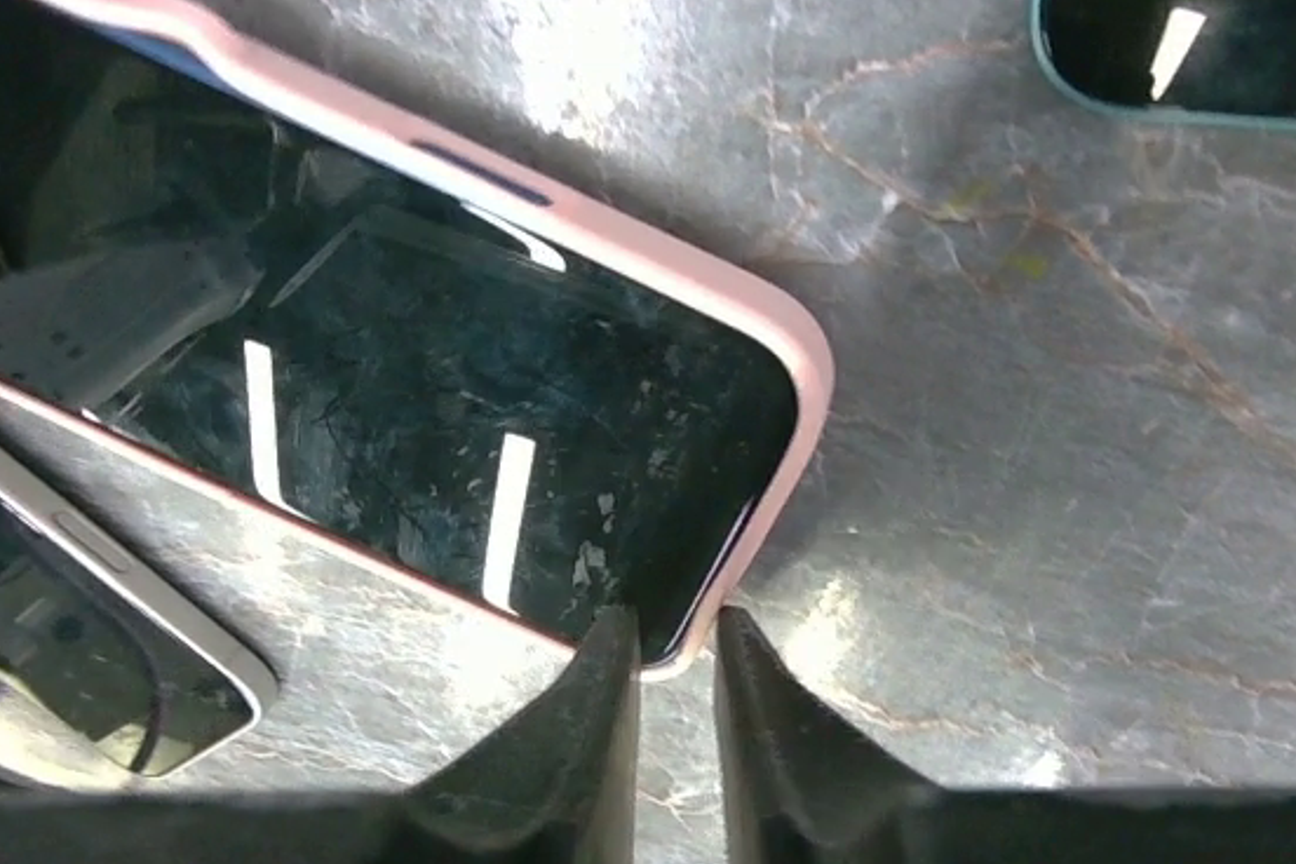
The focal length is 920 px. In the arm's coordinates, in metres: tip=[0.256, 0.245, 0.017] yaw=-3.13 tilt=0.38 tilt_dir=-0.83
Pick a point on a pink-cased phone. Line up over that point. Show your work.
Pink-cased phone: pixel (343, 113)
Spot straight below the gripper: (678, 625)
Gap right in the picture ≈ -0.043 m
Gap up in the picture ≈ 0.077 m
Picture right, in the arm's axes = (cos(yaw), sin(yaw)) = (cos(-3.13), sin(-3.13)) = (-1.000, -0.012)
Picture up, in the arm's axes = (-sin(yaw), cos(yaw)) = (0.012, -1.000)
Move = gap right · picture right + gap up · picture up = -0.043 · (-1.000, -0.012) + 0.077 · (0.012, -1.000) = (0.044, -0.076) m
Target = tip + move = (0.256, 0.245) + (0.044, -0.076) = (0.300, 0.169) m
Length of the move = √(0.044² + (-0.076)²) = 0.088 m
Lined up to begin with (within 0.02 m)? 0.088 ≥ 0.02, so no
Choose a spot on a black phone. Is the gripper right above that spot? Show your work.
Black phone: pixel (1276, 27)
Spot straight below the gripper: (678, 625)
Gap right in the picture ≈ 0.060 m
Gap up in the picture ≈ 0.089 m
Picture right, in the arm's axes = (cos(yaw), sin(yaw)) = (cos(-3.13), sin(-3.13)) = (-1.000, -0.012)
Picture up, in the arm's axes = (-sin(yaw), cos(yaw)) = (0.012, -1.000)
Move = gap right · picture right + gap up · picture up = 0.060 · (-1.000, -0.012) + 0.089 · (0.012, -1.000) = (-0.059, -0.090) m
Target = tip + move = (0.256, 0.245) + (-0.059, -0.090) = (0.197, 0.155) m
Length of the move = √((-0.059)² + (-0.090)²) = 0.108 m
Lined up (within 0.02 m)? 0.108 ≥ 0.02, so no
